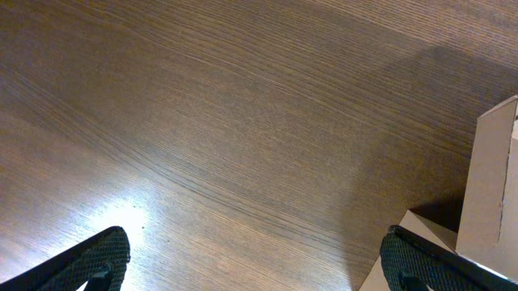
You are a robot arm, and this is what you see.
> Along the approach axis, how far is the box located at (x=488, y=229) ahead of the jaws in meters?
0.072 meters forward.
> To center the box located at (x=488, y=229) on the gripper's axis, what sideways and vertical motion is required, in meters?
The gripper should go 0.166 meters right and 0.065 meters down.
